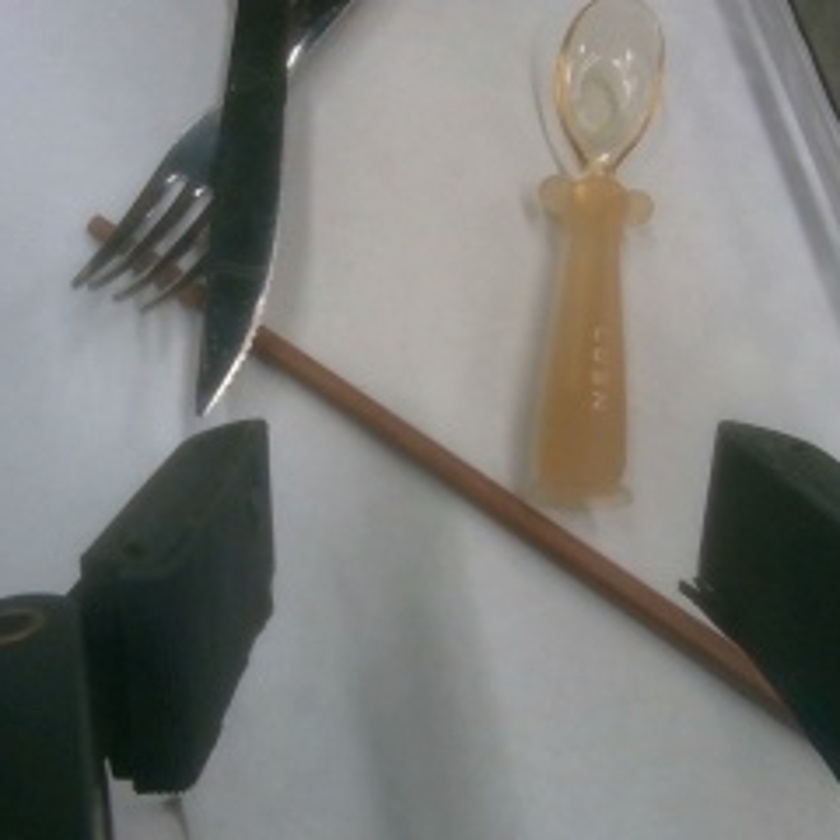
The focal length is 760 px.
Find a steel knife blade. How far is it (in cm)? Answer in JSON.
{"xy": [246, 159], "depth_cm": 16.0}
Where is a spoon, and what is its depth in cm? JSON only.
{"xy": [607, 64], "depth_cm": 20.5}
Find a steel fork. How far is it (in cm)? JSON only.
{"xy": [155, 246], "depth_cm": 16.0}
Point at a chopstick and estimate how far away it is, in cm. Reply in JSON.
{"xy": [673, 624], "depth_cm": 16.1}
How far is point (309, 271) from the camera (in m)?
0.168
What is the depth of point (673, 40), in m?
0.214
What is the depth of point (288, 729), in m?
0.140
